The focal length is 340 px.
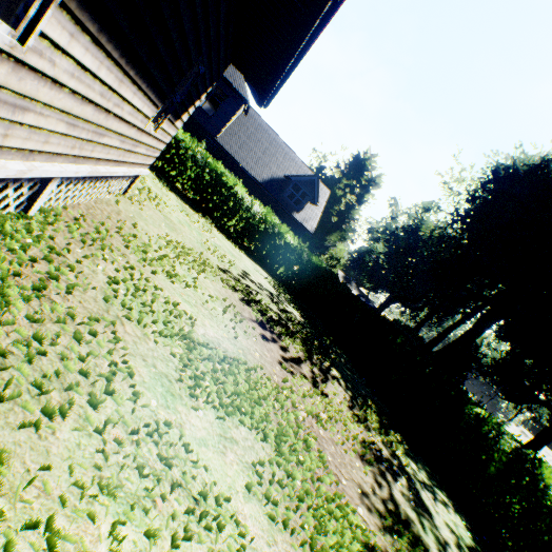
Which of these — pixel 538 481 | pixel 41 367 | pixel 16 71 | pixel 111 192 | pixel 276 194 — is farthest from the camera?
pixel 276 194

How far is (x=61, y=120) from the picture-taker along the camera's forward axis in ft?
11.1

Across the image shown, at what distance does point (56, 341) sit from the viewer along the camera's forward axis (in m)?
2.88

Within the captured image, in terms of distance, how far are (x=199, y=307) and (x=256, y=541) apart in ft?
13.5

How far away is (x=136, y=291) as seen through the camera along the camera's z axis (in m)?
4.74

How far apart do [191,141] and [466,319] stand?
93.9 feet

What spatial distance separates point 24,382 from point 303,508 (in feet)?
10.3

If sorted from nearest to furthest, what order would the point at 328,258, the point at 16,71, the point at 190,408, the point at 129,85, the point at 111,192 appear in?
the point at 16,71
the point at 190,408
the point at 129,85
the point at 111,192
the point at 328,258

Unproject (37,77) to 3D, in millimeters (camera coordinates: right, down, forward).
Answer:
(-1857, -1533, 2605)

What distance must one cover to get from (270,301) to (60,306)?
28.3ft

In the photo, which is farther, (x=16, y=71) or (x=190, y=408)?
(x=190, y=408)

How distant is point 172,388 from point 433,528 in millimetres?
5676

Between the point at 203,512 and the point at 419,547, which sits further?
the point at 419,547

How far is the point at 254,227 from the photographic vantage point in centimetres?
1796

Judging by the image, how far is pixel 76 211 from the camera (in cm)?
574

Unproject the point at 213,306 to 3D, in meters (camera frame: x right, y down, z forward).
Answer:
(-1.34, 0.65, 7.02)

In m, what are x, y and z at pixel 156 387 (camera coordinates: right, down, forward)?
(-1.32, 1.22, 3.57)

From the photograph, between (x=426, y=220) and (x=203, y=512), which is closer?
(x=203, y=512)

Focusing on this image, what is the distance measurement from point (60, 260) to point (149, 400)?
2116mm

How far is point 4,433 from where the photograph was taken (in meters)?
2.02

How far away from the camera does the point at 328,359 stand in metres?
10.9

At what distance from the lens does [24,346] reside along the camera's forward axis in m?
2.67

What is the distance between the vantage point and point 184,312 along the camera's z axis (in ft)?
17.9
